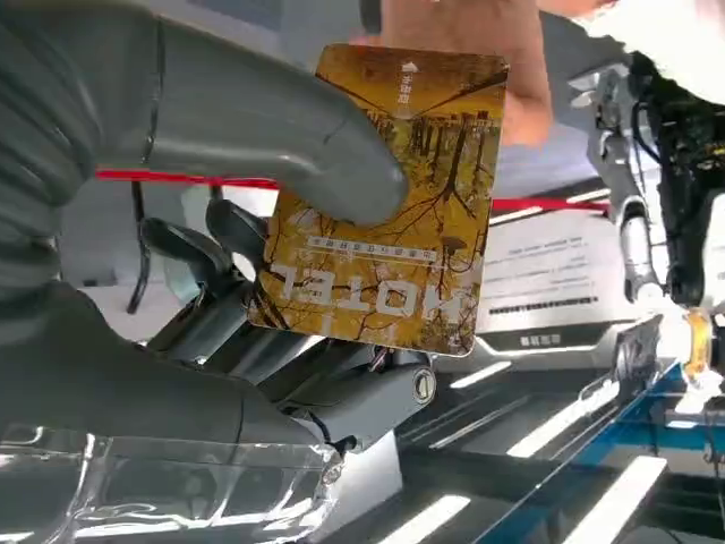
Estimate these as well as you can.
**Question:** What's the range from the camera to the spot at 598,135?
**Answer:** Close to 1.72 m.

**Question:** How far from the camera would you say the spot at 556,240 is?
**Answer:** About 7.23 m from the camera.

**Question:** Work out how far the spot at 564,51 is from the spot at 650,146.
**Answer:** The distance is about 1.31 m.

**Question:** Find the depth of the spot at 564,51.
**Answer:** Approximately 2.70 m.

**Question:** is the spot at 544,257 closer than 5 m to the camera
(yes/no)
**Answer:** No

